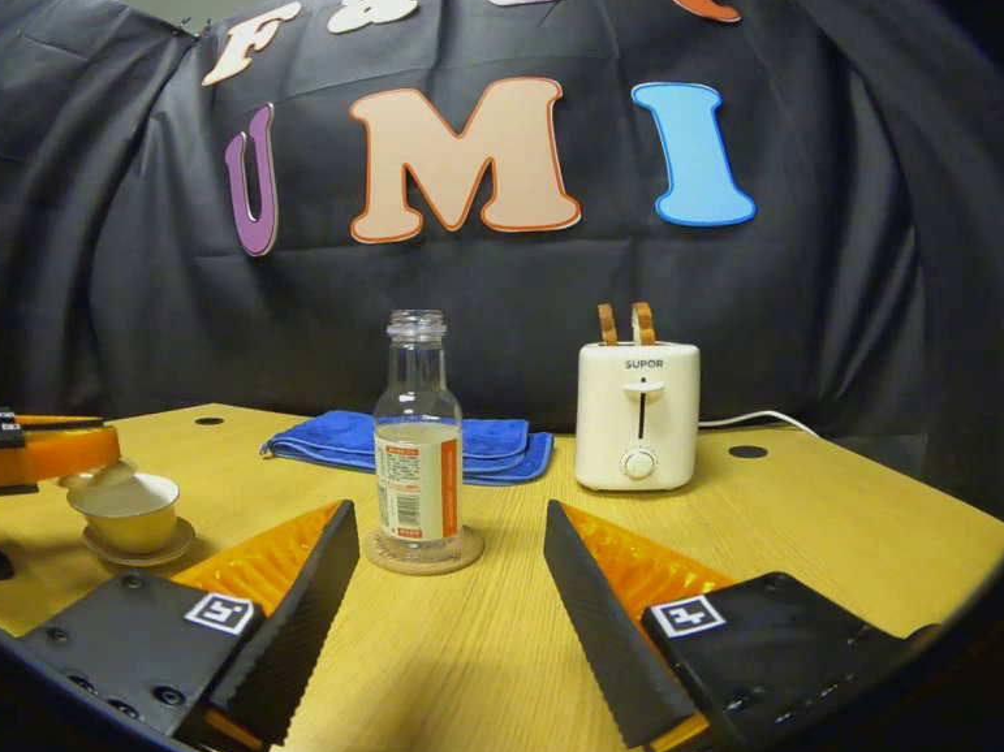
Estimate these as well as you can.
1. Suppose the bottle at 418,414 stays put and the white toaster gets nudged away from it. Seen from the camera, does the white toaster slide left or right?
Right.
2. On a slide of this picture viewed from its reverse side, which way from the white toaster is the bottle at 418,414, right or left?
Right.
